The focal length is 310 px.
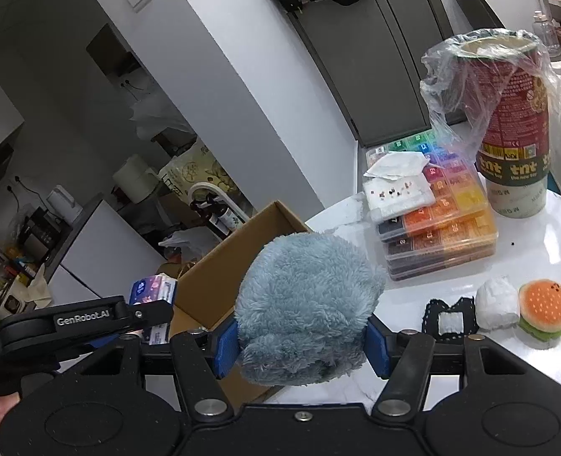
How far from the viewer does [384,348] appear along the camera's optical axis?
9.3cm

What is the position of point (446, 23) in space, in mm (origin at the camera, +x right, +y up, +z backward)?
(845, 1101, -1216)

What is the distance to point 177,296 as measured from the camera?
1.303 ft

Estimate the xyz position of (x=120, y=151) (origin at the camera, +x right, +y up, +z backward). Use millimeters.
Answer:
(-1203, 576, -2071)

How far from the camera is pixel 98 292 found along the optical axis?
145.4 cm

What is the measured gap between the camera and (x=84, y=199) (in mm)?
1913

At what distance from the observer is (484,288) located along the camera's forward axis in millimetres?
242

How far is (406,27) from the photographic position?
1311 mm

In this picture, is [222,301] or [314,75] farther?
[314,75]

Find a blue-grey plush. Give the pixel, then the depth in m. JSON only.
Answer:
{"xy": [306, 308], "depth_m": 0.118}

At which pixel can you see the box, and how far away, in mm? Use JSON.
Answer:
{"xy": [227, 266], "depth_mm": 408}

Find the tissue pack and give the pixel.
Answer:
[152, 296]

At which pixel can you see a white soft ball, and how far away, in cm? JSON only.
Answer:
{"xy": [496, 304], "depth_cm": 22.0}

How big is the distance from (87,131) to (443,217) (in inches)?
97.40

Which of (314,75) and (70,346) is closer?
(70,346)

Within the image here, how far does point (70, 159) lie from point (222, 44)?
174.8cm

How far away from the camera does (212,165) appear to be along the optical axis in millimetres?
1108

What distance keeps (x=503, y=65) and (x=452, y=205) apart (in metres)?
0.156

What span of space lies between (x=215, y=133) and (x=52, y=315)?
3.035 ft

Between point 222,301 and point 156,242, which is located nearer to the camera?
point 222,301

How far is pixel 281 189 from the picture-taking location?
1105mm

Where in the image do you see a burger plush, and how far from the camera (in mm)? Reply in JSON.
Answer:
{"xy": [544, 306], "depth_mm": 191}
